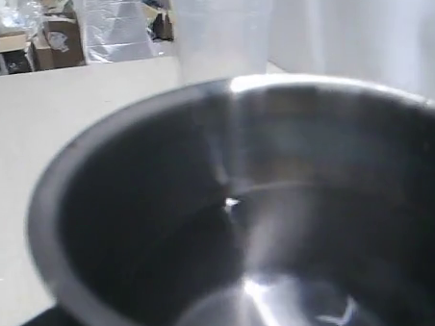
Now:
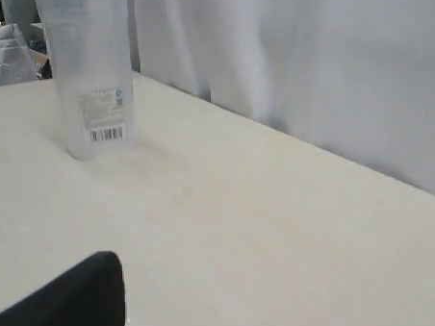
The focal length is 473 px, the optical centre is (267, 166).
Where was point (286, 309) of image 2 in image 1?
out of view
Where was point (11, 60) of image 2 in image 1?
[125, 14]
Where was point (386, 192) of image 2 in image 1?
out of view
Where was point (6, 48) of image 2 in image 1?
[122, 2]
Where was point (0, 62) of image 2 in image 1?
[115, 15]
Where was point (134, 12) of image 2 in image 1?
out of view
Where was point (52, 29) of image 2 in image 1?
[185, 20]
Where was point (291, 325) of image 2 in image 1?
out of view
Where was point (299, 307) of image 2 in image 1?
out of view
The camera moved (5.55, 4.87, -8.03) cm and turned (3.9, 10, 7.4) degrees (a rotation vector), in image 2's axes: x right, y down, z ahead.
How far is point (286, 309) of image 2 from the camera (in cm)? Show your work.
Same point in image 1: out of view, so can't triangulate
Depth ≈ 29.3 cm
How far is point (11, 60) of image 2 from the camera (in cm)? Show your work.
Same point in image 1: (125, 14)
Lens distortion: small
Corrected for the turn = (125, 14) rotated by (-3.9, -10, -7.4) degrees = (15, 65)
Parallax in y = 65 - 60 = 5 px, too small to triangulate
Depth ≈ 272.8 cm
